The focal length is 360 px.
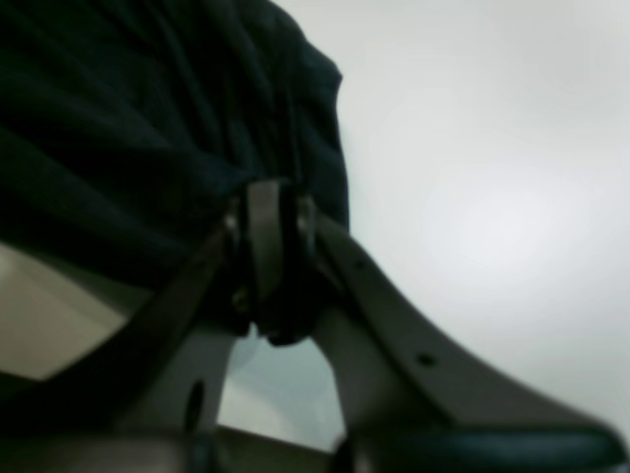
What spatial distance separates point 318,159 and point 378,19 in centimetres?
8.3

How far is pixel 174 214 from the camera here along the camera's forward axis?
14.3 centimetres

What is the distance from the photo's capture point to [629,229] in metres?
0.195

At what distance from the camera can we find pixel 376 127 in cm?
17.4

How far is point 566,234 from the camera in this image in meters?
0.188

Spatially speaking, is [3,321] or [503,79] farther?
[503,79]

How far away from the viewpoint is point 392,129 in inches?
6.92

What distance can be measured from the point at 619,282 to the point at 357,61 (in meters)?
0.169

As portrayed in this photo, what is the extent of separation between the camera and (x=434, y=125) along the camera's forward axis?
0.592ft

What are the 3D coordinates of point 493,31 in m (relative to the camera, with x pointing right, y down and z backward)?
(0.090, -0.105, -0.192)

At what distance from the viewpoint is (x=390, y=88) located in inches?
7.01

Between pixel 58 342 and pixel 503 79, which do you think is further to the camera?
pixel 503 79

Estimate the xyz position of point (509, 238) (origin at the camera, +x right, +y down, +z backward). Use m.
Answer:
(0.093, 0.001, -0.182)

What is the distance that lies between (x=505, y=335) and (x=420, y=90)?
123mm

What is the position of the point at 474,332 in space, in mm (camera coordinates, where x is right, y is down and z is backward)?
(72, 44, -173)

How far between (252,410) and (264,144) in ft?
0.378

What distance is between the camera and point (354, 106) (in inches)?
6.80

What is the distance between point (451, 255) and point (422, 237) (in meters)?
0.016

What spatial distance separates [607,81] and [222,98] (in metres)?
0.201

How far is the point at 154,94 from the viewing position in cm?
15.0
